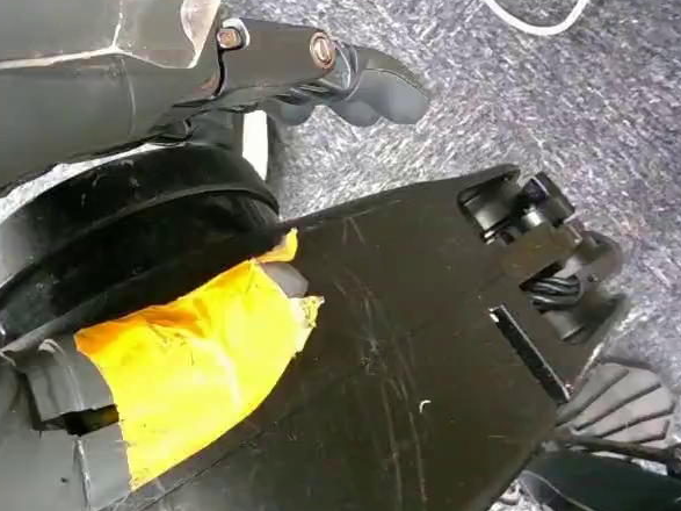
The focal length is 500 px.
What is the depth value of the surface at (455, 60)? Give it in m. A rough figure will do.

Roughly 0.31 metres.

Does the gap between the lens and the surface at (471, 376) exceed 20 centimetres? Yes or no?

No.

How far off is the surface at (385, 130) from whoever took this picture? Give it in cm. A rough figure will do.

Maybe 33 centimetres.

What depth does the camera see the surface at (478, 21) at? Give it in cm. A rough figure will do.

Close to 30 centimetres.

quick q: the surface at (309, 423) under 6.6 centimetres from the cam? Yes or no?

No.

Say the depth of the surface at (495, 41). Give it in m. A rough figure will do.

The depth is 0.30 metres.

